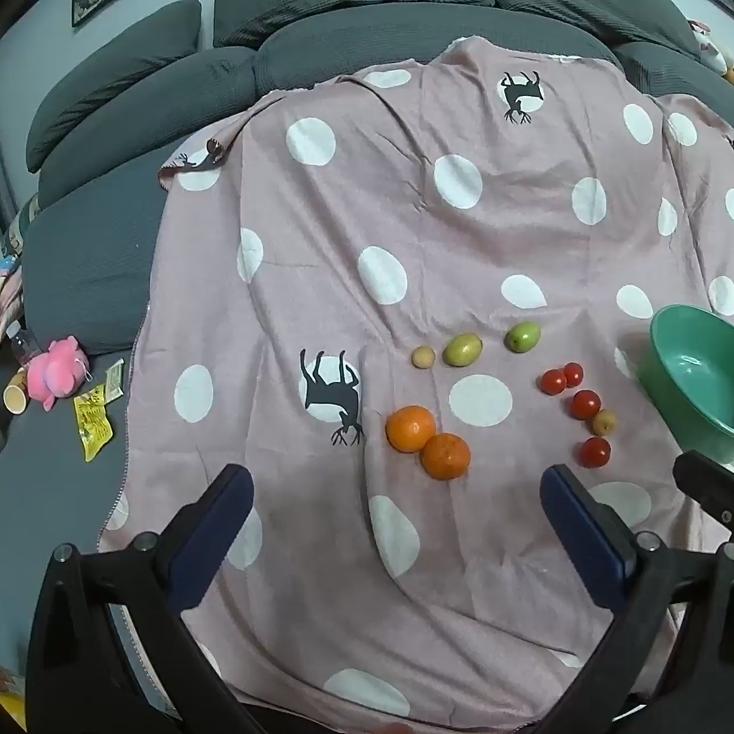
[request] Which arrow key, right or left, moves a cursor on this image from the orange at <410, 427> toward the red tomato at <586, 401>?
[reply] Right
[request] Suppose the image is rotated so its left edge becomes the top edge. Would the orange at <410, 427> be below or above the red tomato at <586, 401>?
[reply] Above
